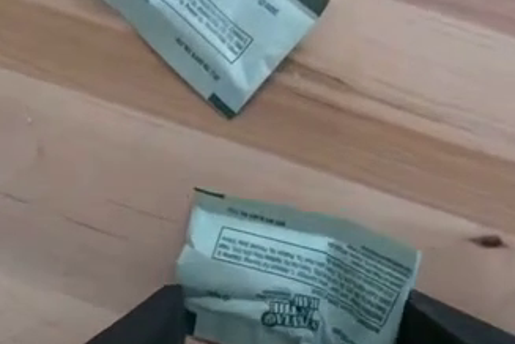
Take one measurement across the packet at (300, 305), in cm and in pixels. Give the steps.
Physical span ≈ 4.6 cm
Opposite edges: (176, 271), (396, 332)
Apparent span = √((396 - 176)² + (332 - 271)²) = 228 px
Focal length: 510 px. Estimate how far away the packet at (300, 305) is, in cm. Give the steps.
Distance from the camera = focal length × physical span / apparent span = 510 × 4.6 / 228 = 10.3 cm
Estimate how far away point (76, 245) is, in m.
0.109
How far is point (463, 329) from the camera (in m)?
0.083
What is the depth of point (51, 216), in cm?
10.9
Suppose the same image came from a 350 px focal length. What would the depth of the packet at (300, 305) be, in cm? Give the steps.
Distance from the camera = focal length × physical span / apparent span = 350 × 4.6 / 228 = 7.1 cm
